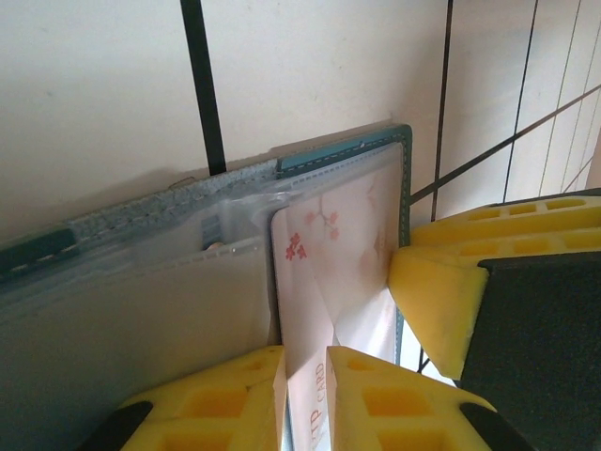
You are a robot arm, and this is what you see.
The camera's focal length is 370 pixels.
* **horizontal and vertical fingertip correction for the blossom-printed card:** 0 inches to the right; 1 inch up
